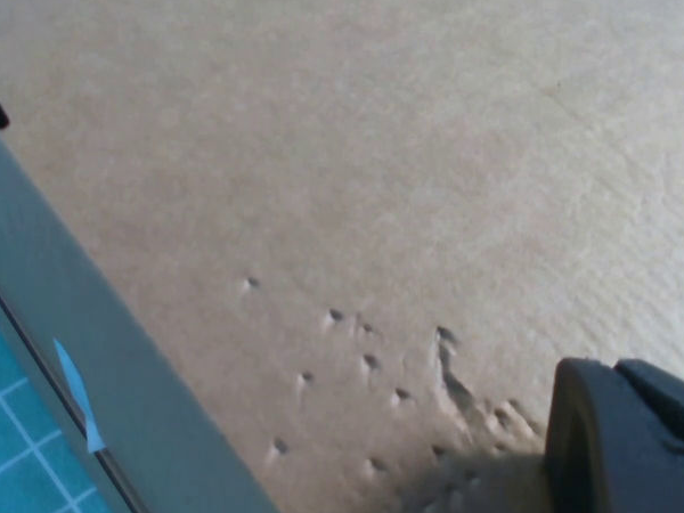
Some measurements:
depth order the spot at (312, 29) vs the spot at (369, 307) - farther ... The spot at (312, 29).
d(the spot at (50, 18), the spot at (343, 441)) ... 11.9cm.
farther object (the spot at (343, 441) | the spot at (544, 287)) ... The spot at (544, 287).
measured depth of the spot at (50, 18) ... 16.2cm.
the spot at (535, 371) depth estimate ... 13.0cm.
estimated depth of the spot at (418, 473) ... 11.5cm.
